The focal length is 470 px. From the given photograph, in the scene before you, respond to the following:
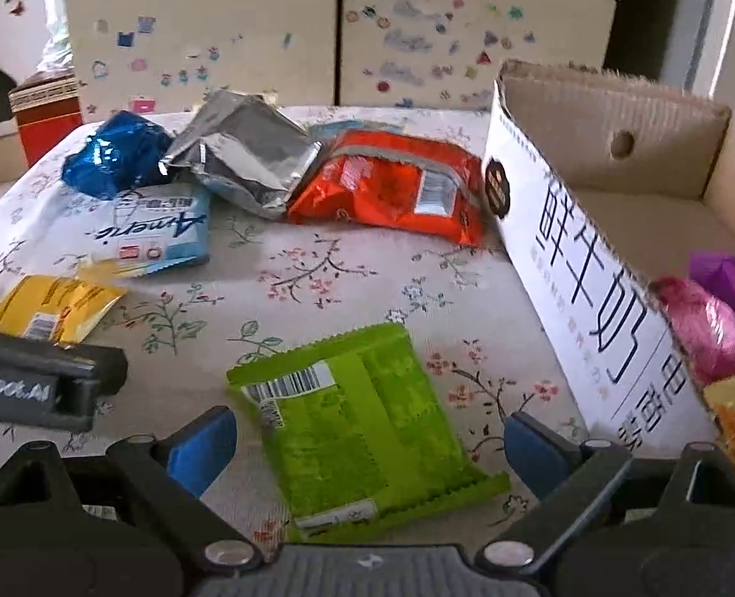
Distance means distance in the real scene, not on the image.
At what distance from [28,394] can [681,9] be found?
1.893 feet

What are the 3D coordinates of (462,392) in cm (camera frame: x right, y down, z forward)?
(3.6, 3.6, 17.5)

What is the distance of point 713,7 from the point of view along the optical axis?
0.957 feet

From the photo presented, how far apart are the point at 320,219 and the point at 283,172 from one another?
0.111ft

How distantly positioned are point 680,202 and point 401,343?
0.838 ft

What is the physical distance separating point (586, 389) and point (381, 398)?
7.7 centimetres

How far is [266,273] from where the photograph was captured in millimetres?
224

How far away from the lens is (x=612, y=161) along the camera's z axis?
0.266 meters

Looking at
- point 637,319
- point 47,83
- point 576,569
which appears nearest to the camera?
point 576,569

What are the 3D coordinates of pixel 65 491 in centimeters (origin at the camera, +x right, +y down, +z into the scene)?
(-5.1, 3.2, 6.3)

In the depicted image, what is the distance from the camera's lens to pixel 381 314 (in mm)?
206

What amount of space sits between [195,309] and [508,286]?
14.7cm

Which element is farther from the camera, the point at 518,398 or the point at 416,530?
the point at 518,398

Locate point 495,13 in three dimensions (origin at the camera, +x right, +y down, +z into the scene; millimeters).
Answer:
(116, -260, 365)

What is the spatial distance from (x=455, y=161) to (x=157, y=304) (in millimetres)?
181

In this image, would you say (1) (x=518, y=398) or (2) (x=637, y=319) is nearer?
(2) (x=637, y=319)

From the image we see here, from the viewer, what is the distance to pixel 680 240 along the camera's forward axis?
0.249 m

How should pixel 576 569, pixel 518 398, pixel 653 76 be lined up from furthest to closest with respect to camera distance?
pixel 653 76 > pixel 518 398 > pixel 576 569

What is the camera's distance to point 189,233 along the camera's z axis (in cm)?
22.4

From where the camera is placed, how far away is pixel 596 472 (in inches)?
2.99

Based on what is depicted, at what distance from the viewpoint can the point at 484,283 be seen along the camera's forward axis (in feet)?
0.736

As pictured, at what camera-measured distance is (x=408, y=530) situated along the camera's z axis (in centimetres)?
13.3

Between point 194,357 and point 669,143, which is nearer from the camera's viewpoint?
point 194,357
